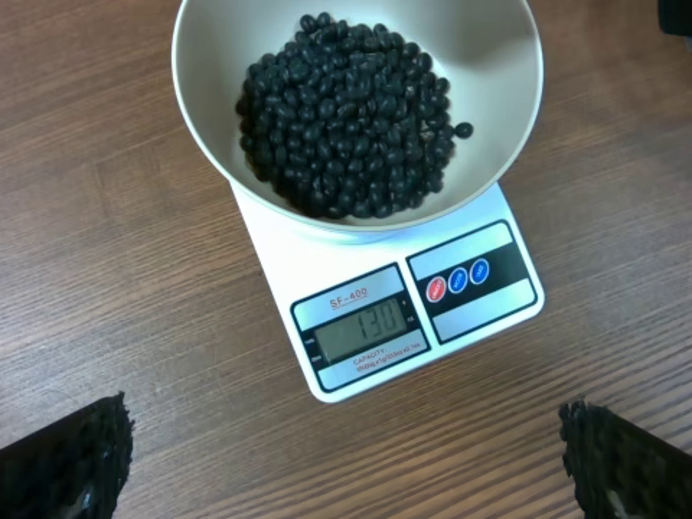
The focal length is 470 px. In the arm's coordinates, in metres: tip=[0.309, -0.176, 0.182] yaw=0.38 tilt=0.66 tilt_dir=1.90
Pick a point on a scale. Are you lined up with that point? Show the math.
Scale: at (388, 302)
Going straight down, the gripper lands at: (343, 382)
Gap right in the picture ≈ 0.026 m
Gap up in the picture ≈ 0.047 m
Picture right, in the arm's axes = (cos(yaw), sin(yaw)) = (cos(0.38), sin(0.38)) = (0.929, 0.371)
Picture up, in the arm's axes = (-sin(yaw), cos(yaw)) = (-0.371, 0.929)
Move = gap right * picture right + gap up * picture up = 0.026 * (0.929, 0.371) + 0.047 * (-0.371, 0.929) = (0.007, 0.053) m
Target = tip + move = (0.309, -0.176) + (0.007, 0.053) = (0.316, -0.123) m
Distance to move = sqrt(0.007^2 + 0.053^2) = 0.053 m
Lined up (within 0.02 m)? 0.053 >= 0.02, so no
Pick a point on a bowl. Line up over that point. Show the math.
Bowl: at (477, 36)
Going straight down, the gripper lands at: (343, 382)
Gap right in the picture ≈ 0.069 m
Gap up in the picture ≈ 0.184 m
Picture right, in the arm's axes = (cos(yaw), sin(yaw)) = (cos(0.38), sin(0.38)) = (0.929, 0.371)
Picture up, in the arm's axes = (-sin(yaw), cos(yaw)) = (-0.371, 0.929)
Move = gap right * picture right + gap up * picture up = 0.069 * (0.929, 0.371) + 0.184 * (-0.371, 0.929) = (-0.004, 0.197) m
Target = tip + move = (0.309, -0.176) + (-0.004, 0.197) = (0.305, 0.021) m
Distance to move = sqrt((-0.004)^2 + 0.197^2) = 0.197 m
Lined up already (within 0.02 m)? 0.197 >= 0.02, so no
